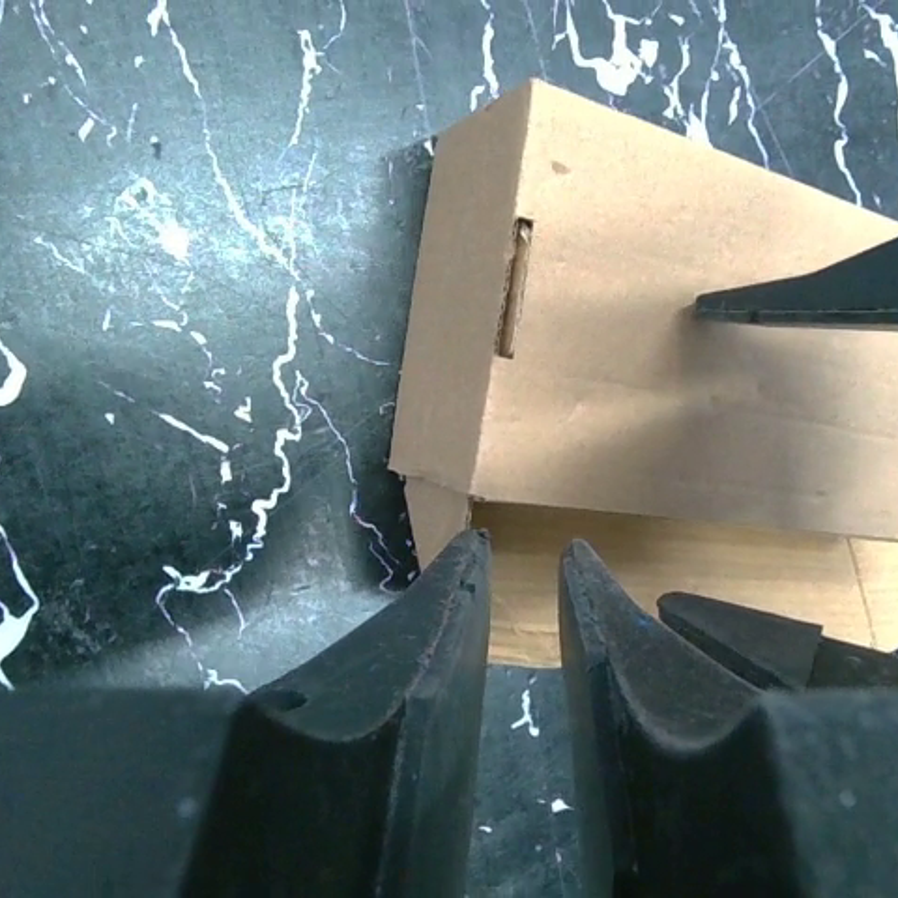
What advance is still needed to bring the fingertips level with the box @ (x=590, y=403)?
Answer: 43 mm from the fingertips.
